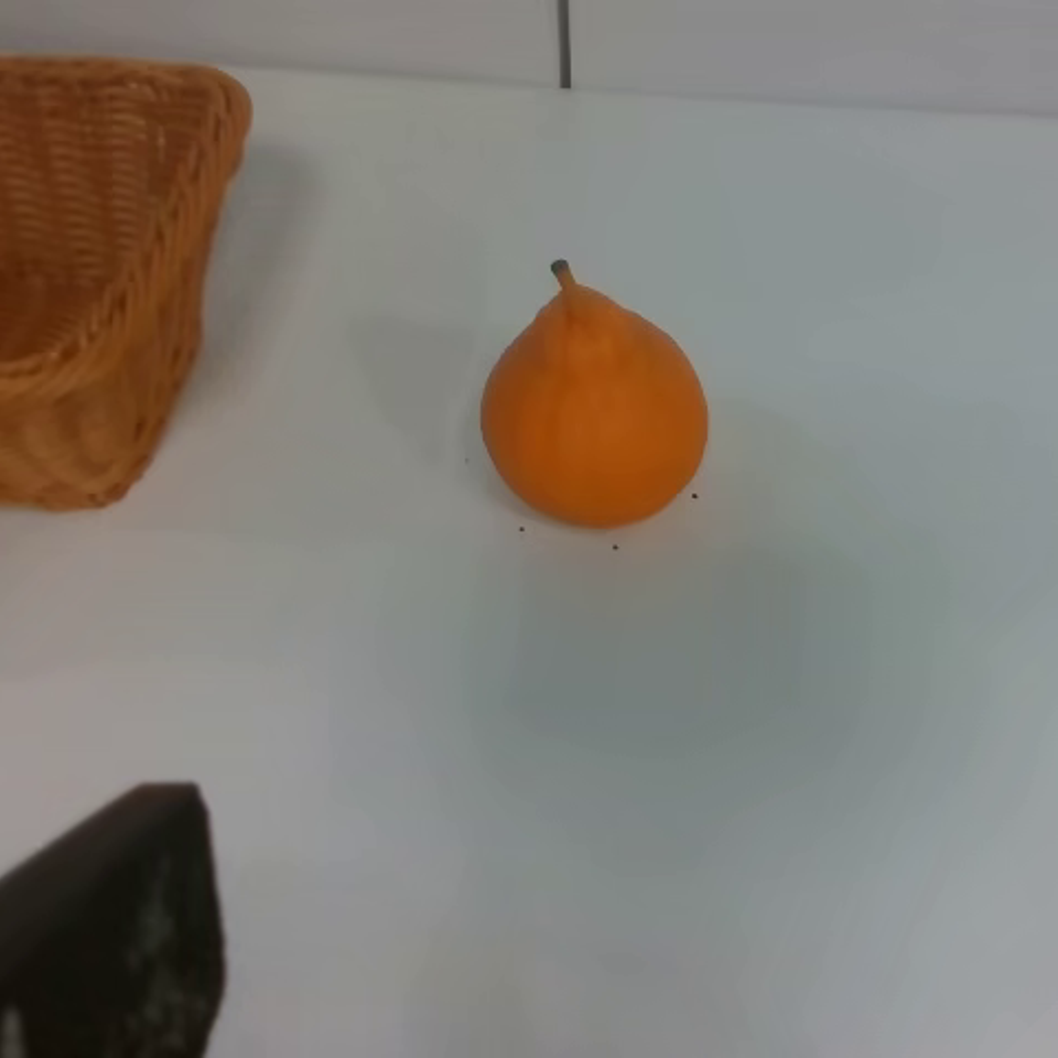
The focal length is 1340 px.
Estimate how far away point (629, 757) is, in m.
0.436
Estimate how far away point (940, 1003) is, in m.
0.385
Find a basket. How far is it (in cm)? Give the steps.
Location: (106, 159)
Edges: (111, 60), (111, 501)
Apparent span = 501 - 60 = 441 px
Physical span ≈ 17.8 cm
Distance = focal length × physical span / apparent span = 1340 × 17.8 / 441 = 54.1 cm
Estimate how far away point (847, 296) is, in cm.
58.9
